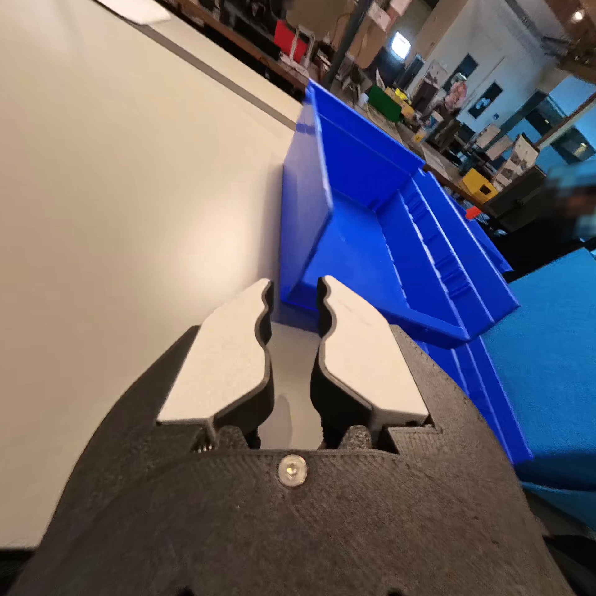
The blue bin at column 354, row 251 has a depth from the camera of 0.342 m.
The z-distance from the camera to the spot at pixel column 178, row 508 is 0.045 m.
Measured from the camera, the spot at pixel column 417, row 278 is 0.328 m away.
